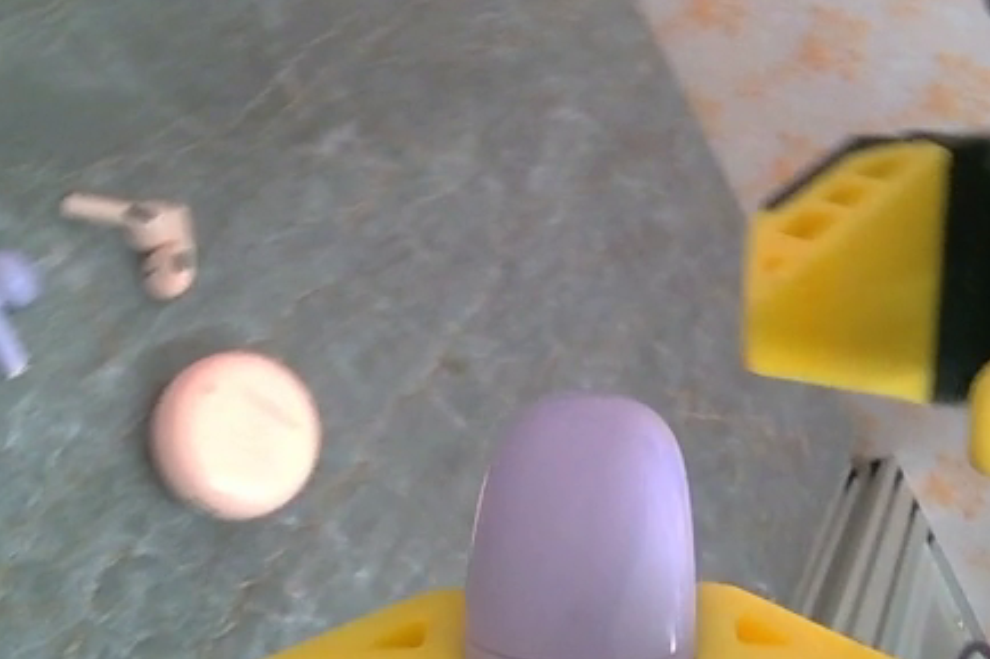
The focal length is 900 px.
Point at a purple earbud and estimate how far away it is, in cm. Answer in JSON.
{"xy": [5, 281], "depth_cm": 23.1}
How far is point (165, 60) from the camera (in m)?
0.306
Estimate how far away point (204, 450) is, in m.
0.248
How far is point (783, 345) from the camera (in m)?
0.174
